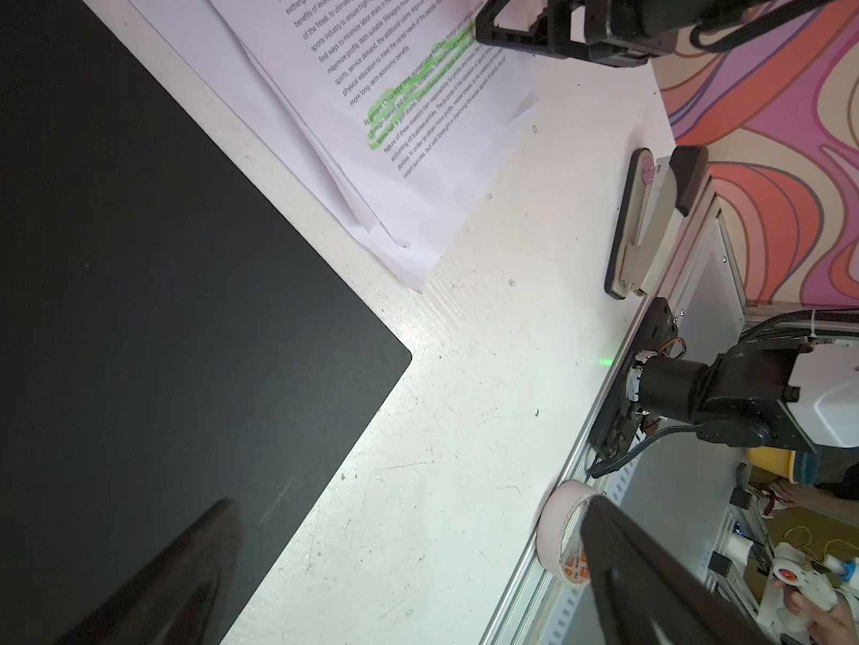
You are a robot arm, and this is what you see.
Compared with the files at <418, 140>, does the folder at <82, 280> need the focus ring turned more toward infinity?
No.
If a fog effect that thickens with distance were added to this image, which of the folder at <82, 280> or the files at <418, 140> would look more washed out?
The files.
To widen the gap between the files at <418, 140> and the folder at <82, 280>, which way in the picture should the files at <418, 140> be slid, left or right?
Right.
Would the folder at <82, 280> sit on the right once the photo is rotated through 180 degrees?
Yes.
